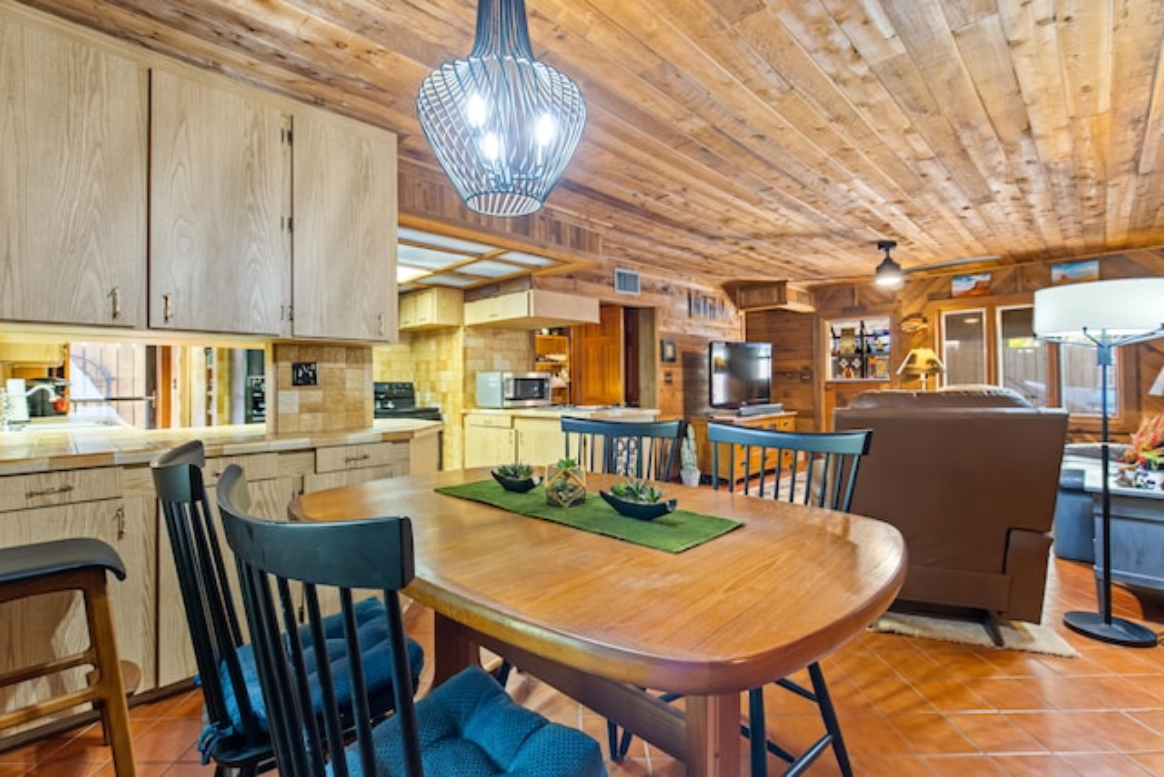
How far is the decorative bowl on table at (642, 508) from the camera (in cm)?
135.3
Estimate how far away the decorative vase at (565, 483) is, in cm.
154.6
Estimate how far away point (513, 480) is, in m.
1.71
